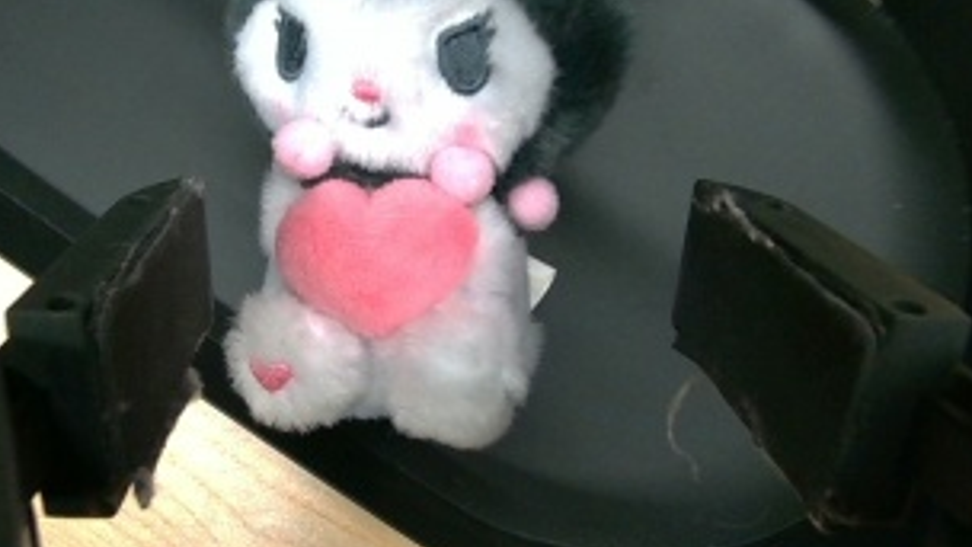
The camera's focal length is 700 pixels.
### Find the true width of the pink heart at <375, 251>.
Approximately 2.8 cm

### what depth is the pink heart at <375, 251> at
Approximately 10.8 cm

